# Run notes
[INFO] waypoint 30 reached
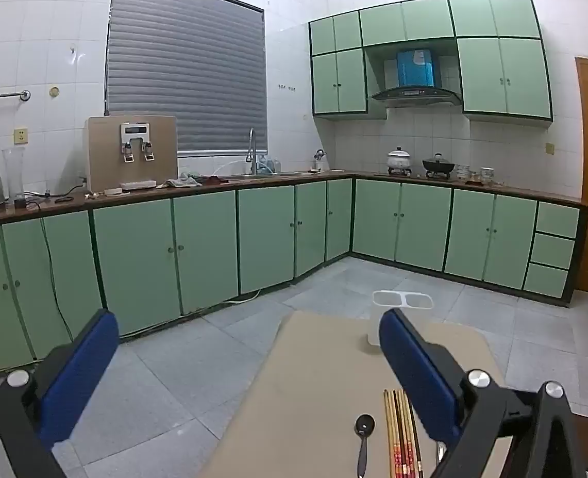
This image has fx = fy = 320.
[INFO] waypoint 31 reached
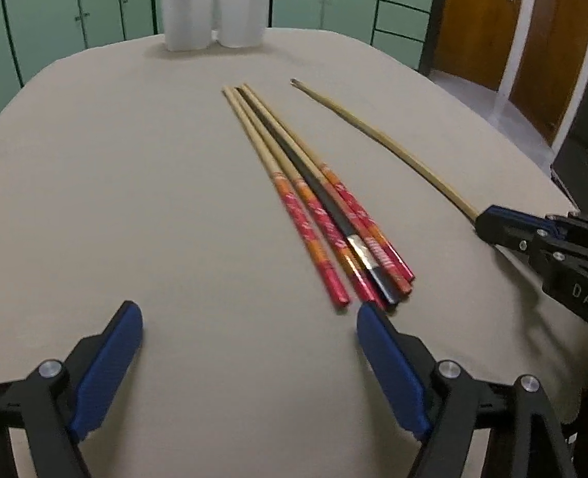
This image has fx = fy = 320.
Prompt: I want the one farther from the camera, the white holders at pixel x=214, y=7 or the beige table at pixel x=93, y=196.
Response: white holders

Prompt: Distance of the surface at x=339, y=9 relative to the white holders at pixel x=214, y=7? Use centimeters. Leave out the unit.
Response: 194

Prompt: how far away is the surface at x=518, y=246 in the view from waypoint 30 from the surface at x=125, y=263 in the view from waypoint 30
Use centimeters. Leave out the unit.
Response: 264

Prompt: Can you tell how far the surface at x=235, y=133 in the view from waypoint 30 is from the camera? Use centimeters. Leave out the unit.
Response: 243

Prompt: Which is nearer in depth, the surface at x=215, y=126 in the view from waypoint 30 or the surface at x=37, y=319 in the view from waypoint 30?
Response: surface at x=37, y=319 in the view from waypoint 30

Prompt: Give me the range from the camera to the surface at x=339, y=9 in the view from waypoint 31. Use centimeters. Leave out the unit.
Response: 174

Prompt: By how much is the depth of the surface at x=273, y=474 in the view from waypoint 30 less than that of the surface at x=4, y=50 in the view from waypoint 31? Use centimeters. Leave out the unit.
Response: 37

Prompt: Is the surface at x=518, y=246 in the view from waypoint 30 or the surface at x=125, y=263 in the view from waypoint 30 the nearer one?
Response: surface at x=125, y=263 in the view from waypoint 30

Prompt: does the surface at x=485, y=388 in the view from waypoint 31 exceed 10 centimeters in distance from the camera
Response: no

